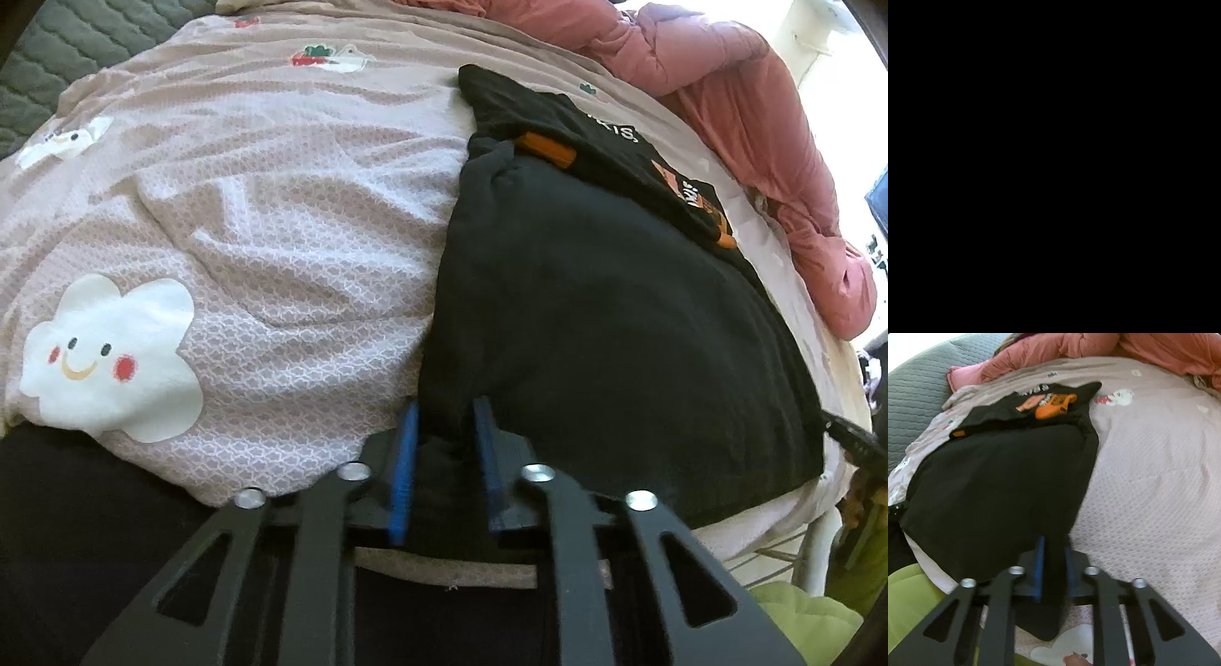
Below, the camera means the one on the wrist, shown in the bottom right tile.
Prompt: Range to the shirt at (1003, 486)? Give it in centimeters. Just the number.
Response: 16.5

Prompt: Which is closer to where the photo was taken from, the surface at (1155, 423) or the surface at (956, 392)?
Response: surface at (1155, 423)

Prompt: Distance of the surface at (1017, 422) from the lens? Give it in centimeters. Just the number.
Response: 25.4

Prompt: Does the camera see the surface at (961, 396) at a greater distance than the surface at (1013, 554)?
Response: Yes.

